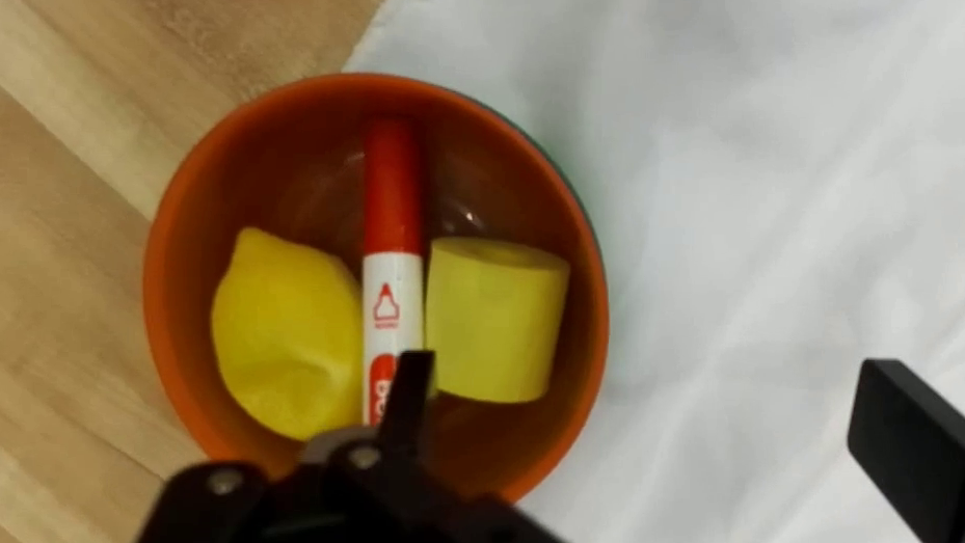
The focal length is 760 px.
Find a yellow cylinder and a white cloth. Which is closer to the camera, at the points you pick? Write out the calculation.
Yellow cylinder: at (498, 317), depth ≈ 19.5 cm
White cloth: at (780, 188), depth ≈ 23.7 cm
Compare the depths: 19.5 < 23.7
Answer: yellow cylinder
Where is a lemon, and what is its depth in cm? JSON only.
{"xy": [287, 334], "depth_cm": 19.9}
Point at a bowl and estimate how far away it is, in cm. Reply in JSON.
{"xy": [280, 136], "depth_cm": 20.3}
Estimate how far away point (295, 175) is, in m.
0.223
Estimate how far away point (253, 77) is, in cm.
24.1
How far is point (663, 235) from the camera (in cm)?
24.1
